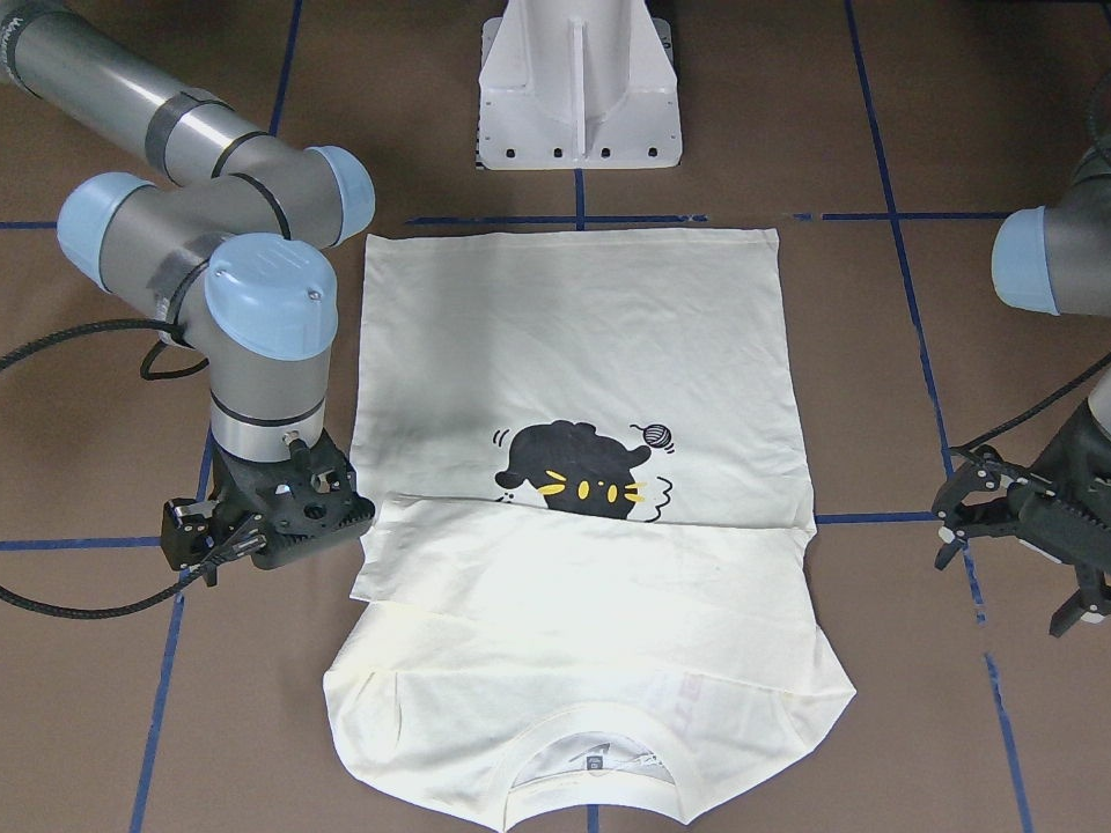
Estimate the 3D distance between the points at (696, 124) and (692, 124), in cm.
0.5
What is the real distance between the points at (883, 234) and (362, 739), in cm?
82.3
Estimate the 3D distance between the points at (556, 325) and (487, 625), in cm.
34.7
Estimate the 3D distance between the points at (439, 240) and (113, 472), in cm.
43.2
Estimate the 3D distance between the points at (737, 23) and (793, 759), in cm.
97.9
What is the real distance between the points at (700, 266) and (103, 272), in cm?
62.7
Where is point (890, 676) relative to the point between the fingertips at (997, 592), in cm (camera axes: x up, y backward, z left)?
-12.1, -18.6, 2.1
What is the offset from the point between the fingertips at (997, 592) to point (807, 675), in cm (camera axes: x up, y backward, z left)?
-11.3, -16.3, 10.8
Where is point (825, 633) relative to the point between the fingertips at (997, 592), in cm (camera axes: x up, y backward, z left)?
-8.2, -19.7, 8.2
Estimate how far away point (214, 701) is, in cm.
74.9
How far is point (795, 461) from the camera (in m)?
0.873
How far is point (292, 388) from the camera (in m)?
0.530
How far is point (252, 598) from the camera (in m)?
0.786
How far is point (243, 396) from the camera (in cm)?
52.6
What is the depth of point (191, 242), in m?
0.514
